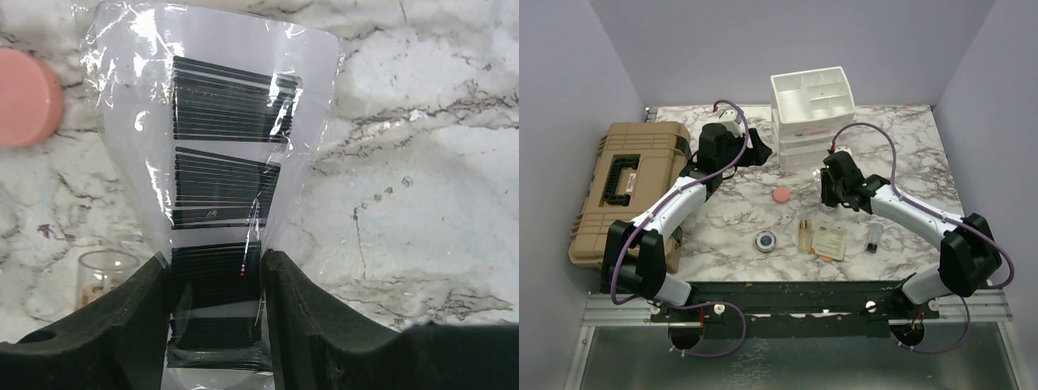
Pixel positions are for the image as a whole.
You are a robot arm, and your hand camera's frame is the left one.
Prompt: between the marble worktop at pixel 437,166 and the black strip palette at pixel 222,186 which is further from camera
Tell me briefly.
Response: Looks like the marble worktop.

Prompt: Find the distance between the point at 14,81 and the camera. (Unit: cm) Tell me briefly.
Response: It's roughly 21.5 cm from the lens.

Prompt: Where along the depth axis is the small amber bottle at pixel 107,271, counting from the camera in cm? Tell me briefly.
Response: Roughly 24.6 cm.

